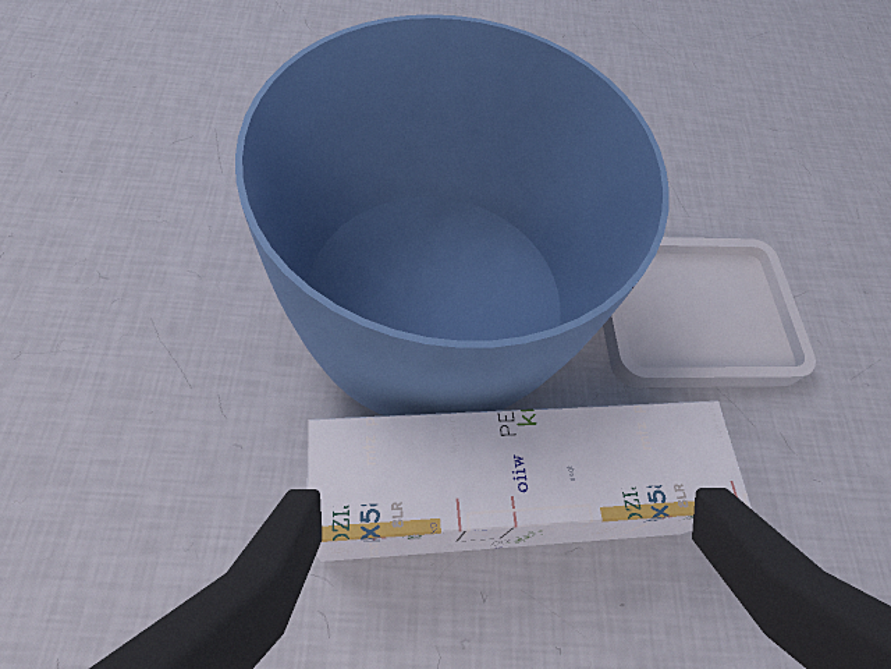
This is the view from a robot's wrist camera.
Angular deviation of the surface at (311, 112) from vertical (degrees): 2
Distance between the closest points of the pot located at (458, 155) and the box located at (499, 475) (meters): 0.007
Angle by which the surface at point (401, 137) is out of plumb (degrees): 7
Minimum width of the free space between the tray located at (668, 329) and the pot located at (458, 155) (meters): 0.027
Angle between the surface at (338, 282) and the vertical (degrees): 90
